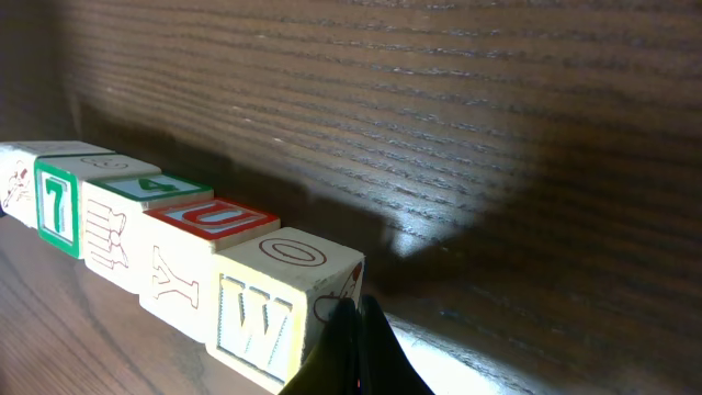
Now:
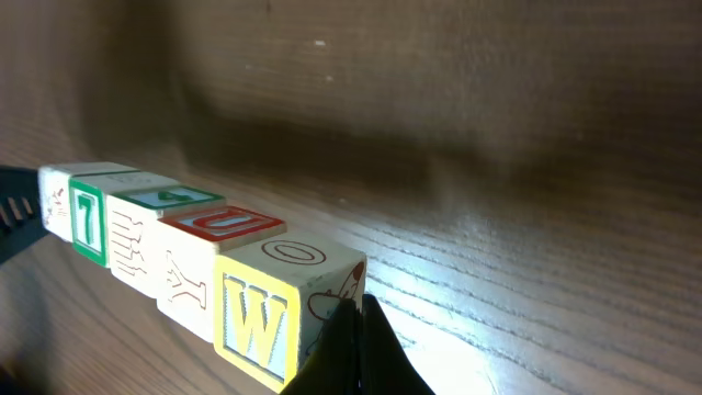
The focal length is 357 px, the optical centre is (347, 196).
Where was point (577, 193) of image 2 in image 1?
[683, 108]
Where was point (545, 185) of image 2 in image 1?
[616, 97]
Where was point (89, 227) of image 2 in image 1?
moved
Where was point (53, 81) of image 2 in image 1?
out of view
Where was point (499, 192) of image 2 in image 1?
[526, 114]
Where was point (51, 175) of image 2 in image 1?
moved
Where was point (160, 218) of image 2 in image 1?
moved
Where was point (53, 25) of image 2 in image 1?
out of view
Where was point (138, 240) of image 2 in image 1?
moved
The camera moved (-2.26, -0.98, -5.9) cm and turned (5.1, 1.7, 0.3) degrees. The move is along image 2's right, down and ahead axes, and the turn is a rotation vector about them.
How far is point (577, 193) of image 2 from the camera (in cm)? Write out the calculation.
Same point in image 1: (683, 108)
Lens distortion: small
With the camera's turn undone = (683, 108) rotated by (-5.1, -1.7, -0.3) degrees = (658, 141)
Shift in x = 658 - 577 = 81 px
Pixels from centre = 658 - 347 = 311 px
Depth = (focal length · move right - pixels from centre · move ahead) / shift = (357 · (-2.26) - 311 · (-5.9)) / 81 = (-806.82 - (-1834.9)) / 81 = 1028.08 / 81 = 12.7 cm
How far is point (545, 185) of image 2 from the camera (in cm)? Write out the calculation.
Same point in image 1: (616, 97)
Lens distortion: small
With the camera's turn undone = (616, 97) rotated by (-5.1, -1.7, -0.3) degrees = (594, 131)
Shift in y = 131 - 185 = -54 px
Pixels from centre = 131 - 196 = -65 px
Depth = (focal length · move down - pixels from centre · move ahead) / shift = (357 · (-0.98) - (-65) · (-5.9)) / (-54) = (-349.86 - 383.5) / (-54) = -733.36 / (-54) = 13.6 cm
